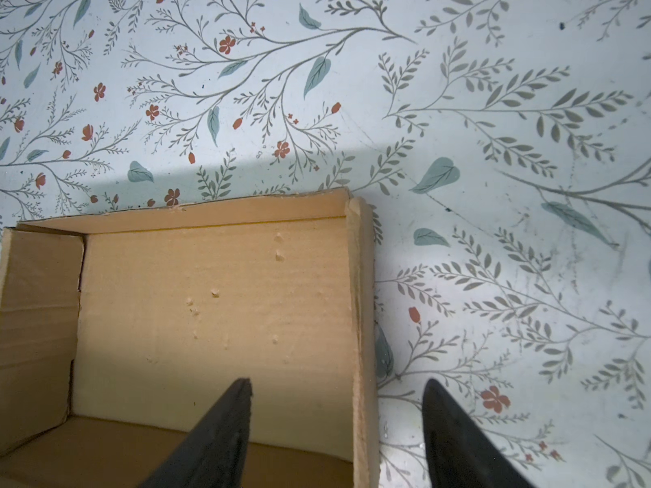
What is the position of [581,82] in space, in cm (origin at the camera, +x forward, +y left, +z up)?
(15.7, -15.5, 9.2)

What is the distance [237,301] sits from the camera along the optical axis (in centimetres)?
21.7

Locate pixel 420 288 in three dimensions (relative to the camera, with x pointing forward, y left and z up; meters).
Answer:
(0.179, -0.063, -0.028)

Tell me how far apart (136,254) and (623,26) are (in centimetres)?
37.8

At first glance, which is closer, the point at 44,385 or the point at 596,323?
the point at 596,323

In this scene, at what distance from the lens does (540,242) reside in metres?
0.16

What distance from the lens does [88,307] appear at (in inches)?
10.24

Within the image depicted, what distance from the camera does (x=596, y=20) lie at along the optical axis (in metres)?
0.16

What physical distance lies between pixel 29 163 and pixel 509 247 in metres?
0.46

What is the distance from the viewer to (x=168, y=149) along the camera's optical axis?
0.25m

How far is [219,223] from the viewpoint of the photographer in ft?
0.72

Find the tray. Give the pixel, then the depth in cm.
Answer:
(214, 304), 22.3 cm

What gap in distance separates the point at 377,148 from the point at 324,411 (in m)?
0.18

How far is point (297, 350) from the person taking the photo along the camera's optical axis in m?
0.20

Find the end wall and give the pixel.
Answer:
[361,338]

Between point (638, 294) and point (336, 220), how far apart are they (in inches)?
7.01

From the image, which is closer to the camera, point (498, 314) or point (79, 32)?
point (498, 314)

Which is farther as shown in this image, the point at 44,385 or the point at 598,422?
the point at 44,385

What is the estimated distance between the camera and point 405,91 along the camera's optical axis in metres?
0.19
